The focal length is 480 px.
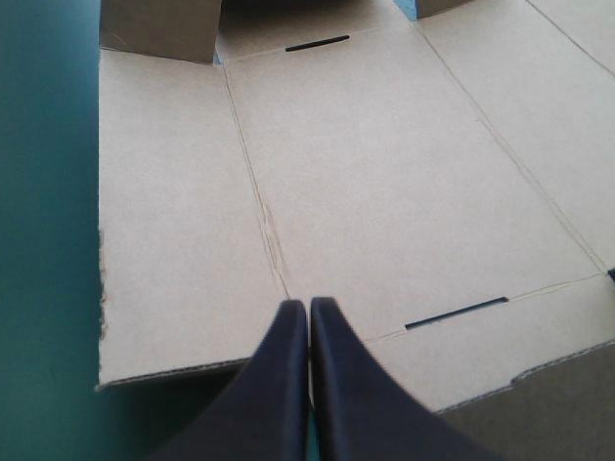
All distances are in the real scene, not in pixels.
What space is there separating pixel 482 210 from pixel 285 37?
0.750ft

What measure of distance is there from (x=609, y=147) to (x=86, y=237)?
329 mm

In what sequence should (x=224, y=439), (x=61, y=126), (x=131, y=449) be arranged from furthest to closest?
(x=61, y=126), (x=131, y=449), (x=224, y=439)

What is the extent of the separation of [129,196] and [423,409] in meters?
0.267

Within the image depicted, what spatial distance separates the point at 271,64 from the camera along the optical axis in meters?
0.381

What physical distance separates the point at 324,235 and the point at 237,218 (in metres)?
0.055

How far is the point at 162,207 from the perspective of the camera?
29.6 centimetres

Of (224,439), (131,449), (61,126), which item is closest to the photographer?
(224,439)

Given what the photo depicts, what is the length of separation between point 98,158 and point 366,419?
0.303m

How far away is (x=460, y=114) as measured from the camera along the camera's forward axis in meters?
0.334

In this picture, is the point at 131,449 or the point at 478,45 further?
the point at 478,45

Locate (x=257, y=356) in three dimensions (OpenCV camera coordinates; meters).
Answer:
(-0.009, 0.023, 0.090)

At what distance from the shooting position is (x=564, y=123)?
0.330 m

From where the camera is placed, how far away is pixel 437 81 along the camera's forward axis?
14.03 inches

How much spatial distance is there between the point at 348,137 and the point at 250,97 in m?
0.086

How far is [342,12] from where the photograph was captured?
0.426 m

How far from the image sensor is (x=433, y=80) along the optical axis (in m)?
0.357

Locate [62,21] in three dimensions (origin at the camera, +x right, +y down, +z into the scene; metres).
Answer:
(-0.219, -0.187, 0.425)

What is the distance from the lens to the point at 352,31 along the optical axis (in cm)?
40.8

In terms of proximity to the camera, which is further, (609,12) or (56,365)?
(609,12)

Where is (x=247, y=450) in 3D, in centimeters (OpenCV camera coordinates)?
(-0.7, 2.7, 6.2)

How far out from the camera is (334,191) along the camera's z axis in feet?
0.969

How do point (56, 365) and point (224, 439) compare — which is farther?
point (56, 365)
